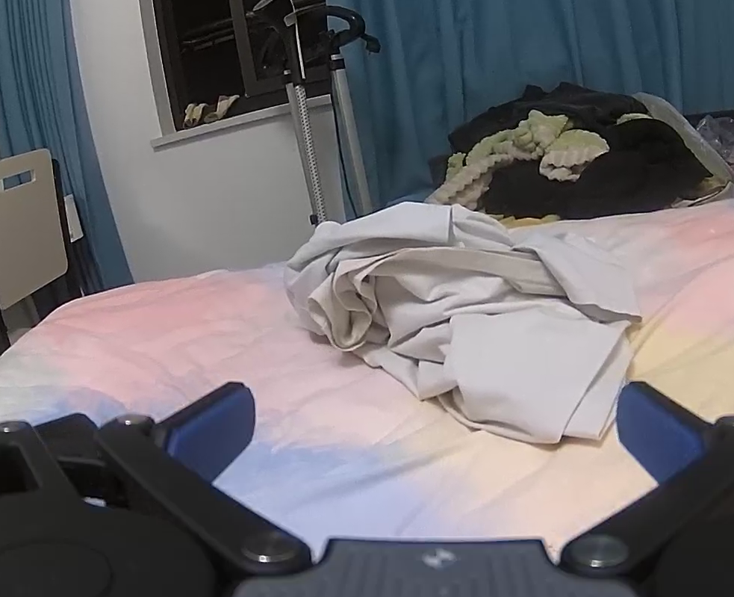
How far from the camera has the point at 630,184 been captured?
108.1cm

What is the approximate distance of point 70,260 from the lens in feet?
4.599

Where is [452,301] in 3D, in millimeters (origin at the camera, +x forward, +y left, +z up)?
(448, -69, -3)

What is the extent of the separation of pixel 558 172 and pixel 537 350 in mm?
930

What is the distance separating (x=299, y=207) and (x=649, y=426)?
1.740 metres

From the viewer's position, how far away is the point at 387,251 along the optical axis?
1.510ft

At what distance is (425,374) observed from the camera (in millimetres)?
438

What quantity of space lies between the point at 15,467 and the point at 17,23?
7.269 feet

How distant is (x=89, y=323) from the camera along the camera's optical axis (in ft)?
2.248

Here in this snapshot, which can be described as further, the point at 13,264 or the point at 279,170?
the point at 279,170

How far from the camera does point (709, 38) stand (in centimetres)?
134.3

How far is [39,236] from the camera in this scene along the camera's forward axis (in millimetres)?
1263

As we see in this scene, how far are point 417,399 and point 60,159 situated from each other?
185.4 cm

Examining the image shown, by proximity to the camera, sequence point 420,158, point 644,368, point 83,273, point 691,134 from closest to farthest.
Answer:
point 644,368 < point 691,134 < point 420,158 < point 83,273

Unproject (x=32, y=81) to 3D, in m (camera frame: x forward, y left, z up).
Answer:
(1.674, 1.262, 0.755)

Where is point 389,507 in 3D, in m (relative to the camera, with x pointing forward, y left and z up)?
(0.307, -0.011, -0.121)

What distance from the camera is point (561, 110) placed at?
4.240ft

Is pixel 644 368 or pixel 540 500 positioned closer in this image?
pixel 540 500

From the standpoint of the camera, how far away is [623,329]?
0.394 meters

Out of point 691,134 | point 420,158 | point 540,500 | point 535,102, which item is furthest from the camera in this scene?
point 420,158

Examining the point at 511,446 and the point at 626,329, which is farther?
the point at 626,329

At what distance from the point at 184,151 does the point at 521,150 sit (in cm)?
113.7

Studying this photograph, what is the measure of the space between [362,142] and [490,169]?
36.8 centimetres
